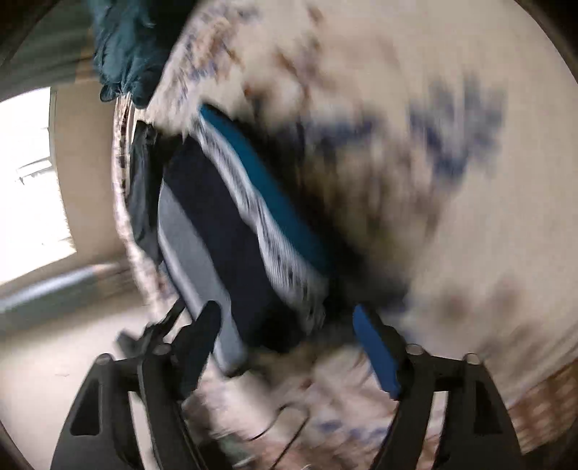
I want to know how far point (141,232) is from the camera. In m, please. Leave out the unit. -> 0.405
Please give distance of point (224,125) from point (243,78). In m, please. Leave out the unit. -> 0.072
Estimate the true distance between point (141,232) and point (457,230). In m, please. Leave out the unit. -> 0.524
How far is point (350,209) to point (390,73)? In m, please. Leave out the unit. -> 0.090
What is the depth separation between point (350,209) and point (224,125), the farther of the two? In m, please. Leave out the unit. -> 0.023
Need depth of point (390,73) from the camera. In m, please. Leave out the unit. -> 0.086
